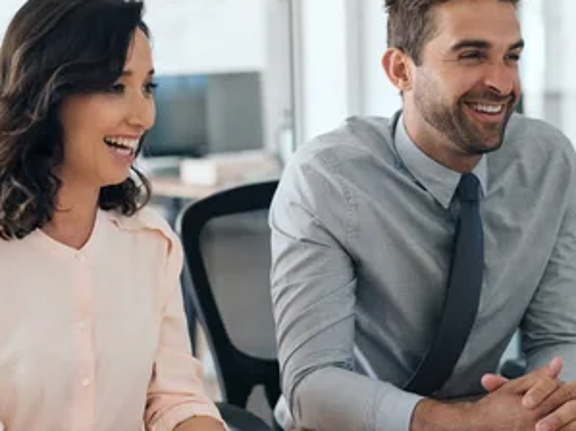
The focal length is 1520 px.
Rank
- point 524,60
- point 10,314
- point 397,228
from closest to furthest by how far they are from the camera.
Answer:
point 10,314
point 397,228
point 524,60

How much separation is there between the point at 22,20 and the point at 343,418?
0.70 m

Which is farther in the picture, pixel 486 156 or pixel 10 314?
pixel 486 156

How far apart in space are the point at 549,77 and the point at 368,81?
1.72 feet

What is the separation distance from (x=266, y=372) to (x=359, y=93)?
4.57ft

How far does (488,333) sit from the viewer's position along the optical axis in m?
2.50

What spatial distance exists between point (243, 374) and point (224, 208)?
31 cm

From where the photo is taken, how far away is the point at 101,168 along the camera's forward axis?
1972 millimetres

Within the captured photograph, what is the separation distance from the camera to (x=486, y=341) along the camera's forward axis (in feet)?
8.21

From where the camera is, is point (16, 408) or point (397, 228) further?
point (397, 228)

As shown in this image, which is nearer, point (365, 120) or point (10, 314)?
point (10, 314)

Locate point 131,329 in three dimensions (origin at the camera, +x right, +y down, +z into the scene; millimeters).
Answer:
(-210, 154, 2041)

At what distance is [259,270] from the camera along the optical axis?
2895mm

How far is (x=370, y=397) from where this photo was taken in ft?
6.88

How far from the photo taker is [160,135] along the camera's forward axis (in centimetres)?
457

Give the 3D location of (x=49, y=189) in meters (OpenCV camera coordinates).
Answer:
(-0.31, -0.03, 1.97)

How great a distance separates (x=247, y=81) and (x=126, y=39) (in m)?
2.65

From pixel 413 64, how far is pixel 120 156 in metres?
0.71

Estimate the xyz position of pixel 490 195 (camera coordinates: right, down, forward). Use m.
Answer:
(0.33, -0.03, 2.52)

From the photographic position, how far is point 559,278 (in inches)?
101

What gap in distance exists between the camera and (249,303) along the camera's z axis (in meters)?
2.87

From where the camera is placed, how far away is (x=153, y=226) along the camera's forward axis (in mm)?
2106

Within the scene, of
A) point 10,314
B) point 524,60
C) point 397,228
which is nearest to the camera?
point 10,314
